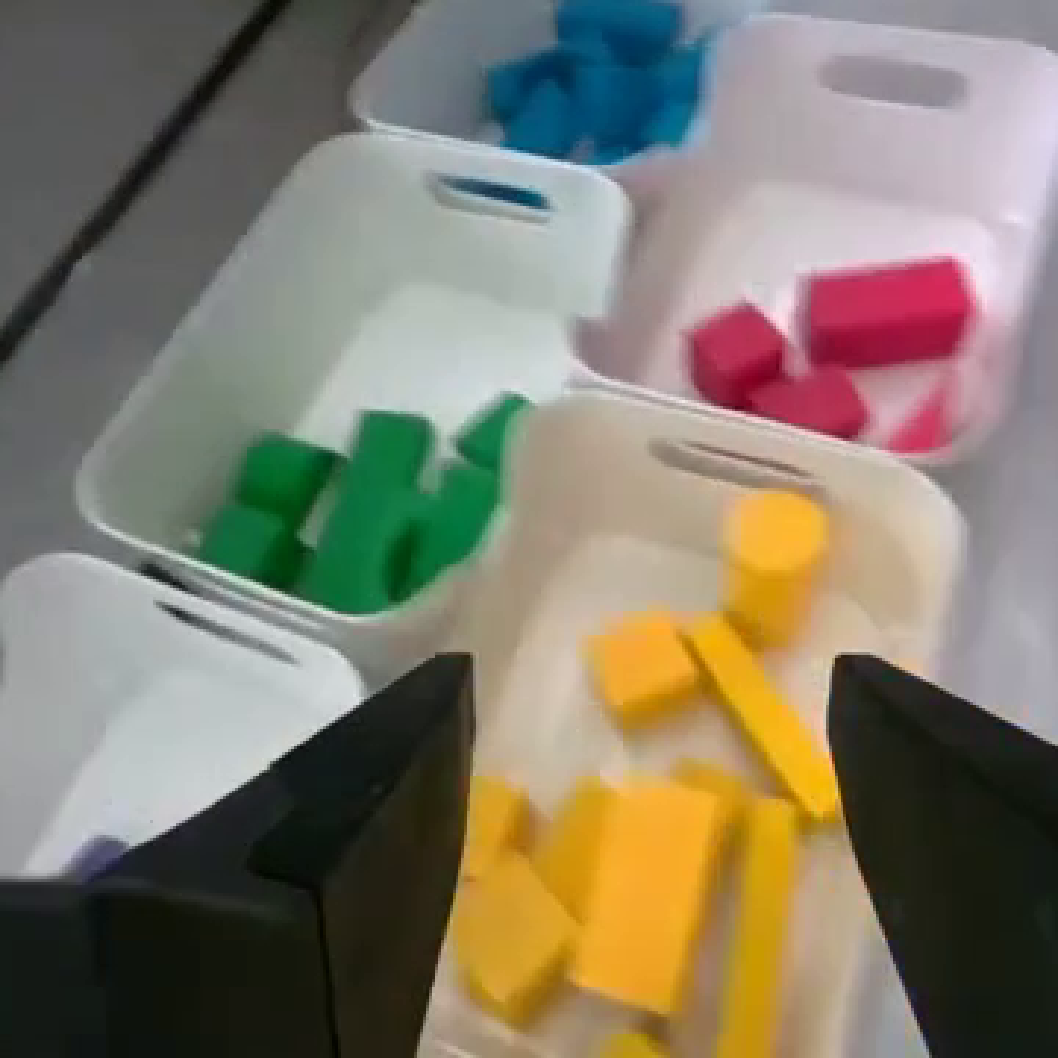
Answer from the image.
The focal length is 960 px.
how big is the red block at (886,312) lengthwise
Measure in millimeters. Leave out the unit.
61
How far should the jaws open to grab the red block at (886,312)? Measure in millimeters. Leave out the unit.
36
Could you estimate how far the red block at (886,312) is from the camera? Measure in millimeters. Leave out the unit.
364
